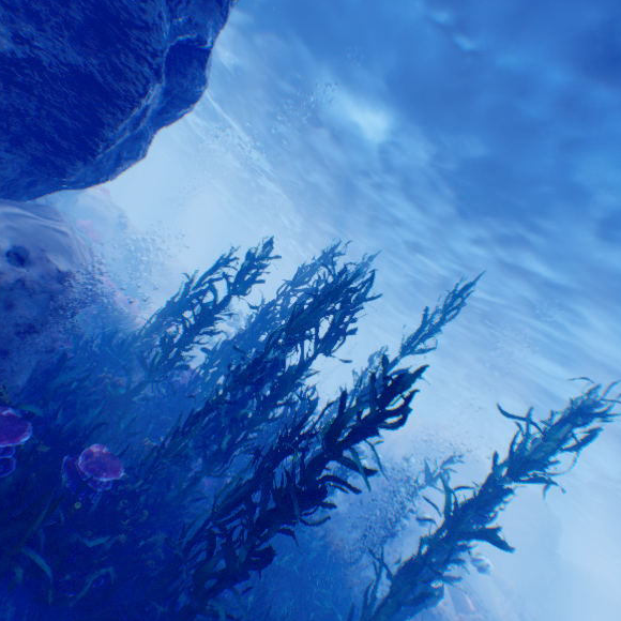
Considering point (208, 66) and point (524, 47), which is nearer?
point (208, 66)

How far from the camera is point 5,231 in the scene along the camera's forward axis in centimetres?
537

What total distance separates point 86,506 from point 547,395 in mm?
23494

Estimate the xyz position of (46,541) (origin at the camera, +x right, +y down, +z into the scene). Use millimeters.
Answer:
(-3670, 3201, 4672)

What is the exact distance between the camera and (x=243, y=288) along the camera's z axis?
8.41 m

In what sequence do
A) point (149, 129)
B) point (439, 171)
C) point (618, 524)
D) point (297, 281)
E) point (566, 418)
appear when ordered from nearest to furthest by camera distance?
point (566, 418) → point (149, 129) → point (297, 281) → point (439, 171) → point (618, 524)

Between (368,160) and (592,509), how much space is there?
4052 centimetres

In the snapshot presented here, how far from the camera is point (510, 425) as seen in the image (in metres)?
32.1

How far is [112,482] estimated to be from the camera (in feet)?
18.4

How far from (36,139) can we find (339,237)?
20.9m

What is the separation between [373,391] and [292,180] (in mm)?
21193

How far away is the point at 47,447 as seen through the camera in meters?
5.43

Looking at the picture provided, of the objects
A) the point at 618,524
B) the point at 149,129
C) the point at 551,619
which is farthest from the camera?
the point at 618,524

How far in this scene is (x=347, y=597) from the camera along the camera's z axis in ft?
28.9

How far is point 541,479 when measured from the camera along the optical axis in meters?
6.10

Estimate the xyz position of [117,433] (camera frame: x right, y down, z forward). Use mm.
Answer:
(-3956, 2500, 6897)

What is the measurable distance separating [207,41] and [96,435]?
777 cm

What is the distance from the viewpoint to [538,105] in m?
8.15

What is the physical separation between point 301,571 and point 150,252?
80.9 ft

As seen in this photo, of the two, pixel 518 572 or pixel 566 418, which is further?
pixel 518 572

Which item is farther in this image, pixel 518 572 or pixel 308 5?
pixel 518 572

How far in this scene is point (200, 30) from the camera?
18.9 feet

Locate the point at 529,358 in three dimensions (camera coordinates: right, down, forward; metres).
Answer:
(11.61, 2.52, 18.68)
